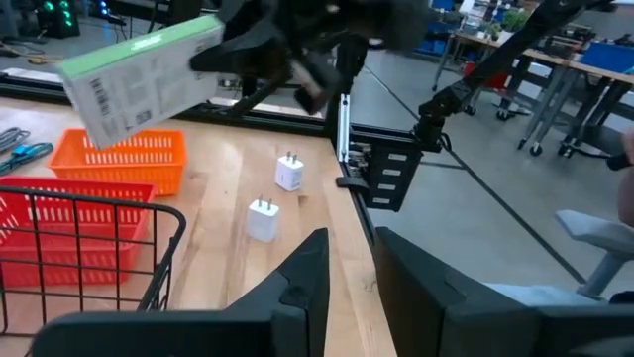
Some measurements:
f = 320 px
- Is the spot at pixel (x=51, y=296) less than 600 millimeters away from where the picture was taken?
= Yep
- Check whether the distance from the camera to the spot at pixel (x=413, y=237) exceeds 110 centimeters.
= Yep
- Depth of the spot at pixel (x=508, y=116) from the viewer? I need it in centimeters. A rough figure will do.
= 483
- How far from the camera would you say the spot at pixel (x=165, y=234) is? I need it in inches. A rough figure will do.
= 15
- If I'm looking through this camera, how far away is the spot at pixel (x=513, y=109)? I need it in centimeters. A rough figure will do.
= 476
